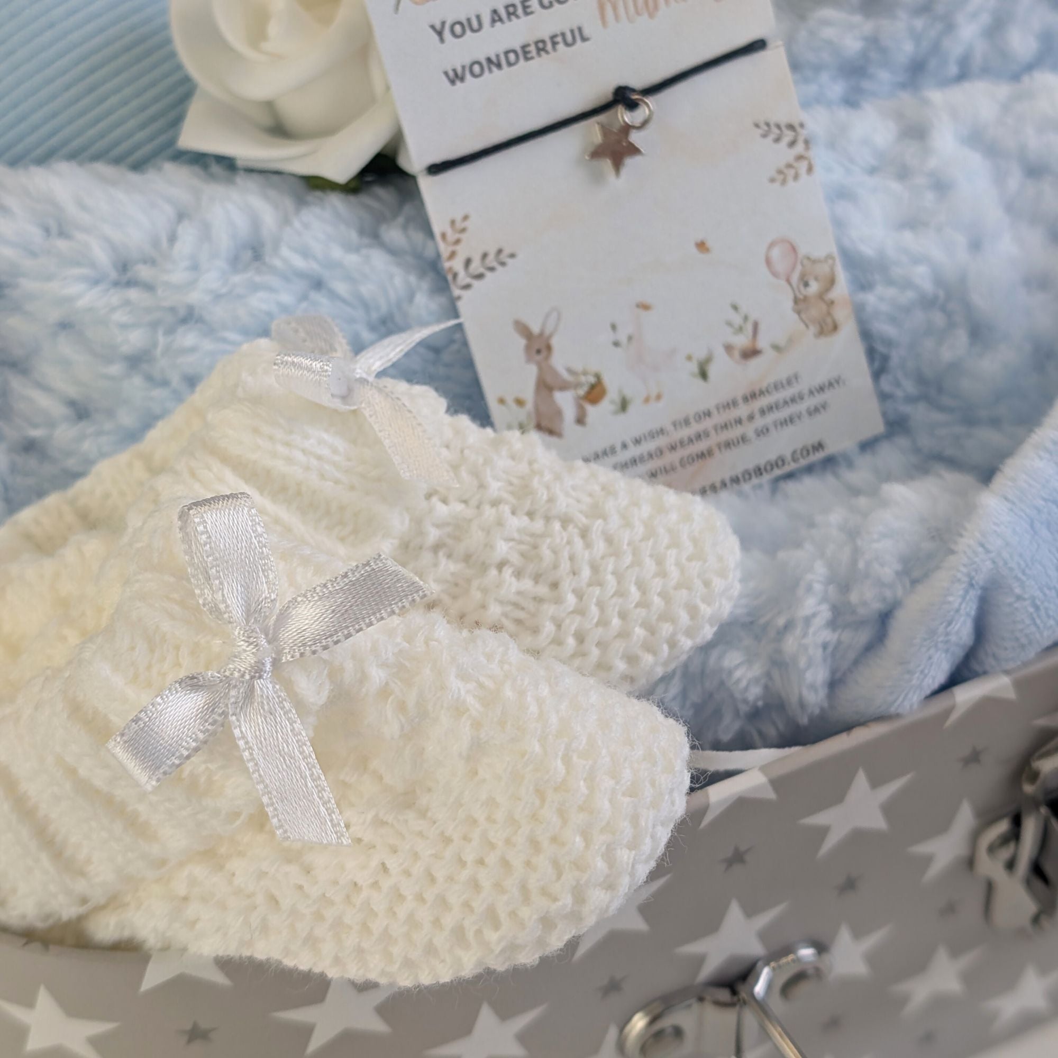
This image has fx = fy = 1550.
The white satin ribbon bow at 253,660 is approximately 2 in in width.
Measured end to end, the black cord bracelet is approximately 3 in.
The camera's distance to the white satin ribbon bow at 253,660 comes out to 9 in.
